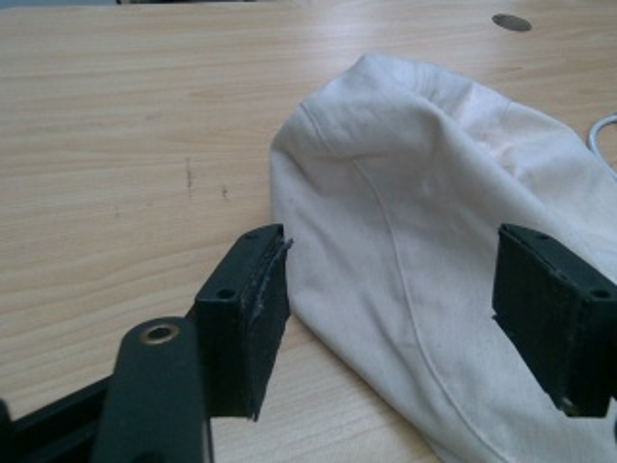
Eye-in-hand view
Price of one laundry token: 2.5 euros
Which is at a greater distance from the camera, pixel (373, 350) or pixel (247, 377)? Pixel (373, 350).
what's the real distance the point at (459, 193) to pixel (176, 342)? 13.9 centimetres.
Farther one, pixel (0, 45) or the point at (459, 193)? Pixel (0, 45).
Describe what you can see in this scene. A crumpled piece of pale fabric with a visible seam lies on a light wood-grain surface. Two black gripper fingers reach in from the lower part of the view, and part of a pale cable shows at the right edge.
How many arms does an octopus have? Eight arms
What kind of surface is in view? It is a light wood-grain surface, probably a tabletop.
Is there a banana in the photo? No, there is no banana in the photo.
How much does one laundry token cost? 2.5 euros
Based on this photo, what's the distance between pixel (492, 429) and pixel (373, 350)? 5.9 centimetres.
